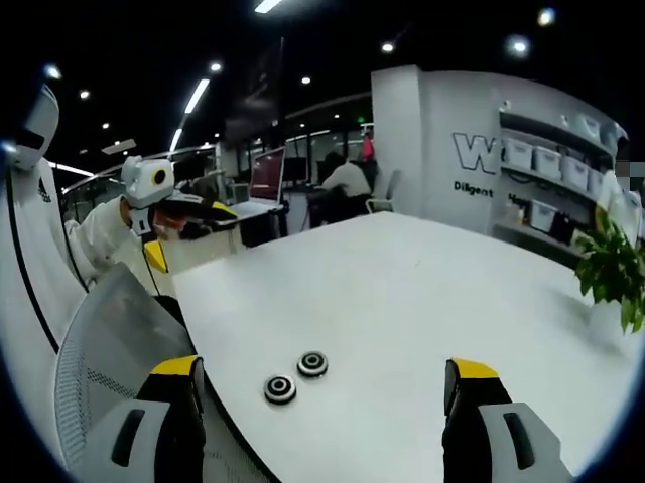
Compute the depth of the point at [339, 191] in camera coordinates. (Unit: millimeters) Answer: 2243 millimeters
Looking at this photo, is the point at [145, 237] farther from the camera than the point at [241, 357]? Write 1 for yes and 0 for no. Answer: 0
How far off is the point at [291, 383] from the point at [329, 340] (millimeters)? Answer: 112 millimeters
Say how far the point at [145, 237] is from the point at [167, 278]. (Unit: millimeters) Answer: 2398 millimeters
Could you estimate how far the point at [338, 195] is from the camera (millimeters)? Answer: 2255 millimeters
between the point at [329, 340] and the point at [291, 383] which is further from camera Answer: the point at [329, 340]
